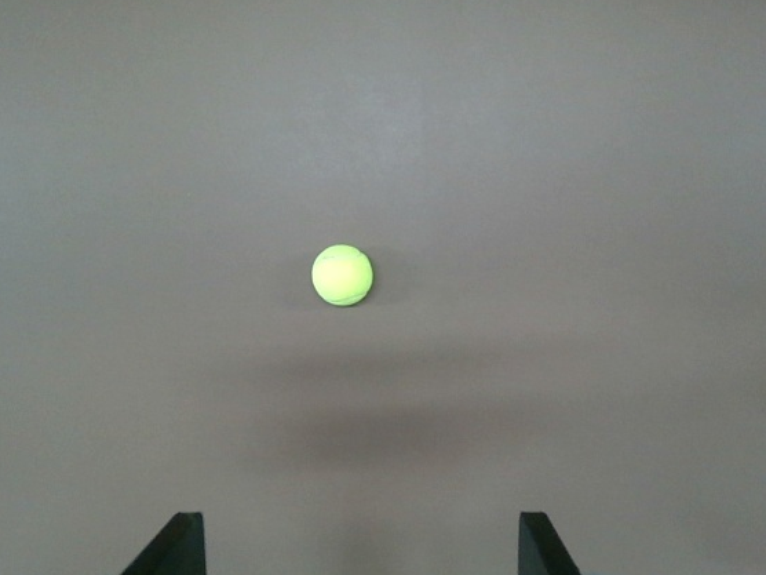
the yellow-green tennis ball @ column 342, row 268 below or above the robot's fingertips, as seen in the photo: above
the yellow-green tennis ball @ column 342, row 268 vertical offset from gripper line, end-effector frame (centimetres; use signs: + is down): -8.0
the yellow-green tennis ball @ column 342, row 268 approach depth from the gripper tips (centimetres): 41.7
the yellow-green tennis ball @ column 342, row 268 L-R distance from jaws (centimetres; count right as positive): -4.9
